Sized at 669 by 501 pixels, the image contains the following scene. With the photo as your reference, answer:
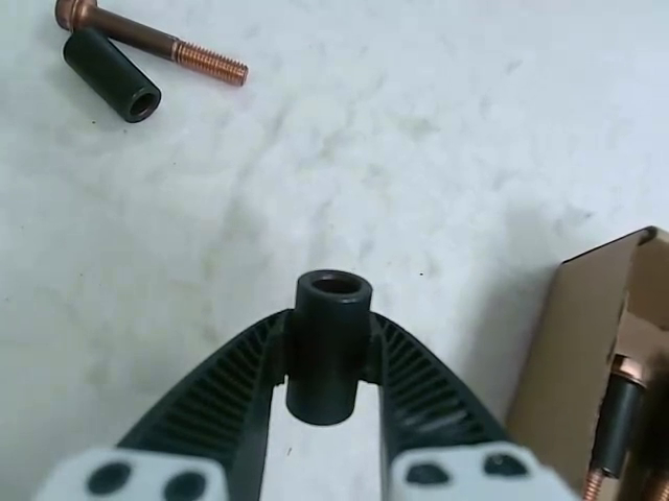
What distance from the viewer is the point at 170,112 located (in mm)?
193

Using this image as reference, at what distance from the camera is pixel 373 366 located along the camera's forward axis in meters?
0.116

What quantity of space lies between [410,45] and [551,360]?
0.157 meters

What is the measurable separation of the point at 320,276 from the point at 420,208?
8.8 centimetres

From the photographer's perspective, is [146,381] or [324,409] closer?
[324,409]

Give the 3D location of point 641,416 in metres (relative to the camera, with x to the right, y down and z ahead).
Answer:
(0.121, 0.068, 0.193)

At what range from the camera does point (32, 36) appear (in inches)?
7.51

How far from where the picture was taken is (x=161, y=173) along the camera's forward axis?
0.184 meters

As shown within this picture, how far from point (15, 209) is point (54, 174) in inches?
0.72

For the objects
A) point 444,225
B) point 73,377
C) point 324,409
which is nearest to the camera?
point 324,409

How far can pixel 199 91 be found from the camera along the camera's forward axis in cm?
19.8

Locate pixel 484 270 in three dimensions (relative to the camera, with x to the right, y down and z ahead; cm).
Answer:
(6.0, 0.8, 20.1)

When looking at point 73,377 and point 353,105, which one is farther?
point 353,105

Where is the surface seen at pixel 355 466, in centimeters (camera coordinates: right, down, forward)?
(0.4, 7.6, 16.8)

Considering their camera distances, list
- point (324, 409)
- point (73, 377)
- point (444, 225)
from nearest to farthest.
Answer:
point (324, 409)
point (73, 377)
point (444, 225)

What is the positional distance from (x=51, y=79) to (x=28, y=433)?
132 millimetres

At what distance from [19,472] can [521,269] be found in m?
0.197

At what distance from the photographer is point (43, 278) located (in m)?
0.164

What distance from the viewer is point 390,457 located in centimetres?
7.8

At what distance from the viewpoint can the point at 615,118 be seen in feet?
0.798

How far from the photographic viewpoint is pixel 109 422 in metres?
0.156

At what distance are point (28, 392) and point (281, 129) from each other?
0.133 metres

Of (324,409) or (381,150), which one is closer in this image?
(324,409)
